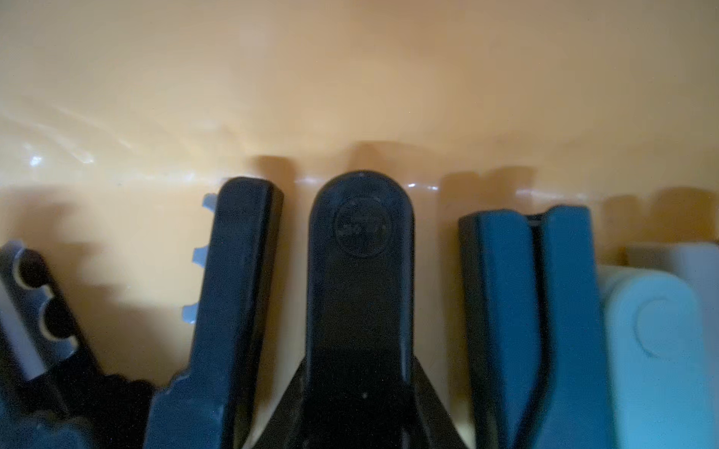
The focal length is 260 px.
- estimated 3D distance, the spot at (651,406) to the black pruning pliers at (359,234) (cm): 9.8
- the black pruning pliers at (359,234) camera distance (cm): 7.0
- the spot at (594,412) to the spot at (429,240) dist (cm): 6.5
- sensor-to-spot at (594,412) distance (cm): 7.3
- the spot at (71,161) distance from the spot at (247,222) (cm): 7.2
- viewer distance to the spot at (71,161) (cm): 9.2
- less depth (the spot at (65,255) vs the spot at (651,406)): spot at (651,406)
